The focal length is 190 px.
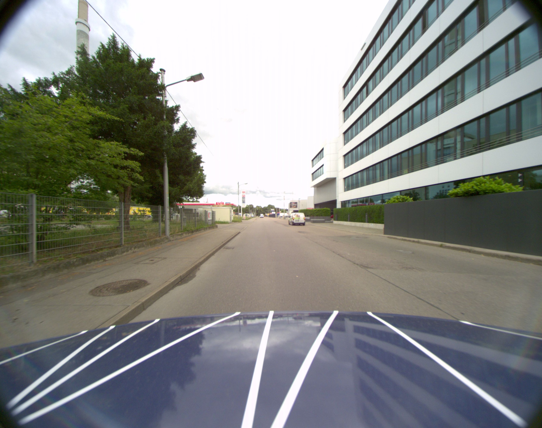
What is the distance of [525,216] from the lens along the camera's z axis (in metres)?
5.56

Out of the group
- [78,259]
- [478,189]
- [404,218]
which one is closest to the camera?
[78,259]

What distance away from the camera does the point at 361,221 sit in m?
20.6

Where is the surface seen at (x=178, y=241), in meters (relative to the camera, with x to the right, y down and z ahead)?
(-5.16, 1.39, 10.44)

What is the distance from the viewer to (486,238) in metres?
6.52

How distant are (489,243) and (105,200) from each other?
1338 centimetres

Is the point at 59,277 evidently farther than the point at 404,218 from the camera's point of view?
No

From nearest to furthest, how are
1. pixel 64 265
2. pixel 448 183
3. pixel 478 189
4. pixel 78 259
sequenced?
1. pixel 64 265
2. pixel 78 259
3. pixel 478 189
4. pixel 448 183

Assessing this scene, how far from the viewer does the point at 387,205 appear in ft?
38.3

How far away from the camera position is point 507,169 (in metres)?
9.87

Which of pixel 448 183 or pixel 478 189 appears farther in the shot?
pixel 448 183

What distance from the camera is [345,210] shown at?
24.7 m

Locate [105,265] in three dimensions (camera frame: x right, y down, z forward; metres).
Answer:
(-4.97, 1.48, 5.69)

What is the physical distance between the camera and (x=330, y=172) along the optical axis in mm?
36840

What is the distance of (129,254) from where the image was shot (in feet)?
22.0

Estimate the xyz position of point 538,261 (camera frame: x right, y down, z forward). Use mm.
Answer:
(7305, 1240, 5222)

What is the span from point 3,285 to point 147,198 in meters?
15.5

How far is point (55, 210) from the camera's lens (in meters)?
5.07

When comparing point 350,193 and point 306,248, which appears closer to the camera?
point 306,248

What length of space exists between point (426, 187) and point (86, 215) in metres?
20.3

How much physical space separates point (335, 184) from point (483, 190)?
3179 centimetres

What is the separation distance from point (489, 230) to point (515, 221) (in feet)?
2.34

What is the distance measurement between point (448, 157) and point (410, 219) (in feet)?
24.7
